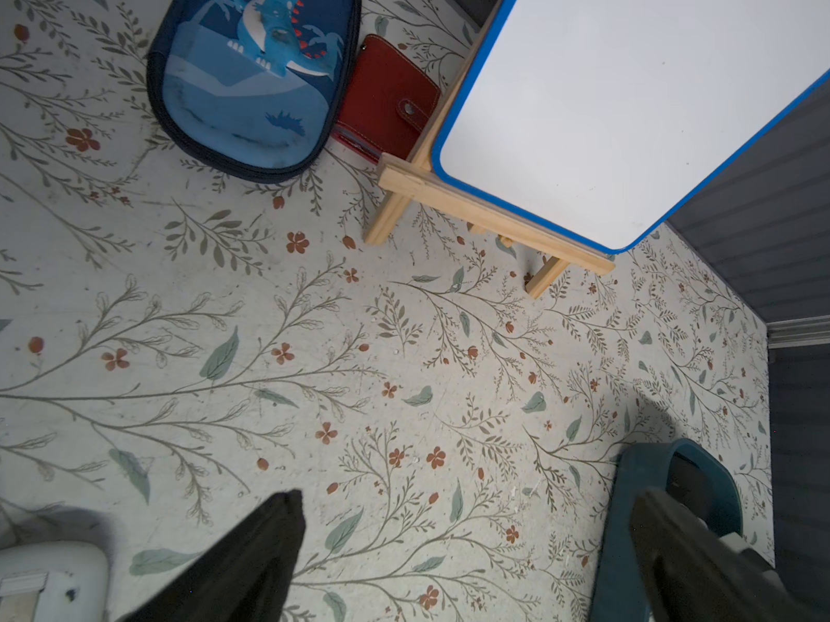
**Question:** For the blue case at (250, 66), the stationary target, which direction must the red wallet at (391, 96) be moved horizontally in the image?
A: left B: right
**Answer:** A

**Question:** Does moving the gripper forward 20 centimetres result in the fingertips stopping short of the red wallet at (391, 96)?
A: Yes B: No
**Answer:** A

